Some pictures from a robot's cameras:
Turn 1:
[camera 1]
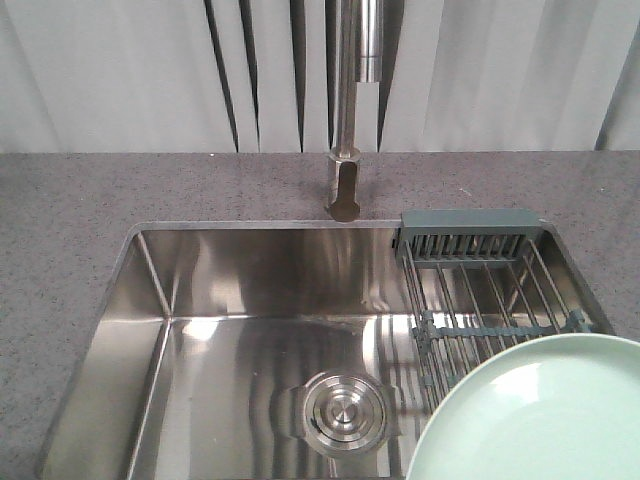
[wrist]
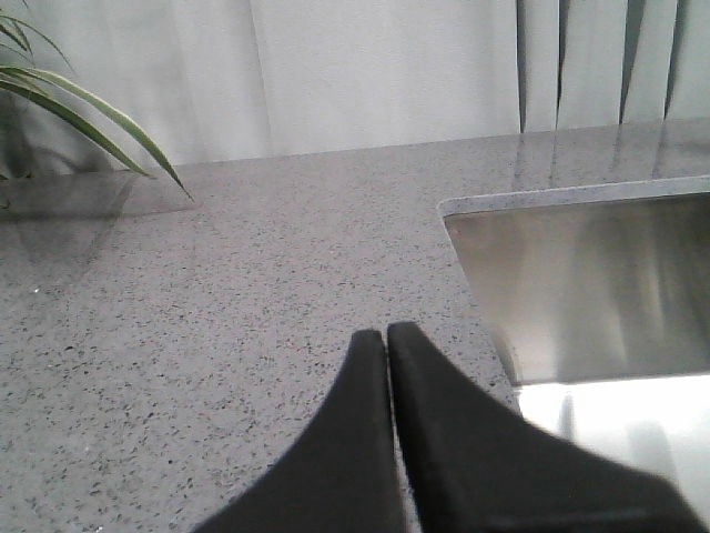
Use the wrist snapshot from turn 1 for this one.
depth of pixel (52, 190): 58.4 cm
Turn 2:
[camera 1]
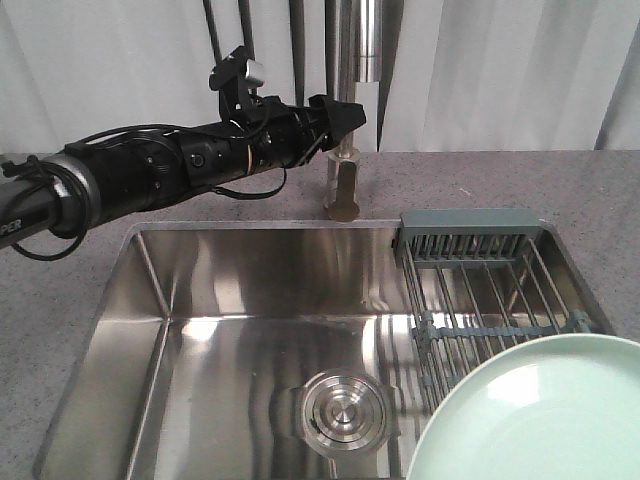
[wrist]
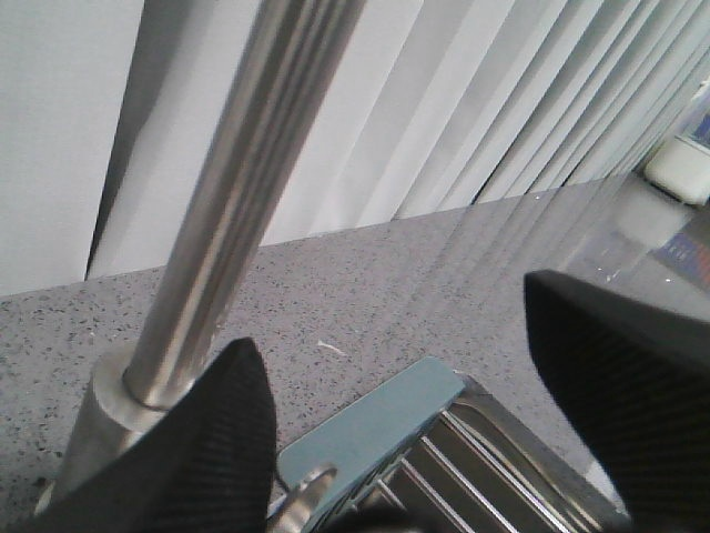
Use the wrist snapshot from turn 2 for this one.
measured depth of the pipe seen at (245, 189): 14.6 cm
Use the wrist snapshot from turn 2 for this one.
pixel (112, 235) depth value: 33.3 cm
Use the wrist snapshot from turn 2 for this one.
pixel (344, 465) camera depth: 29.8 cm
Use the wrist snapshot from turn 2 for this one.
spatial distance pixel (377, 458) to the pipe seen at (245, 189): 22.2 cm
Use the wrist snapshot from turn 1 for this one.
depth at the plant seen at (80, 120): 57.8 cm
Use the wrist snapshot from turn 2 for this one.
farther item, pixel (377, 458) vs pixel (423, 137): pixel (423, 137)
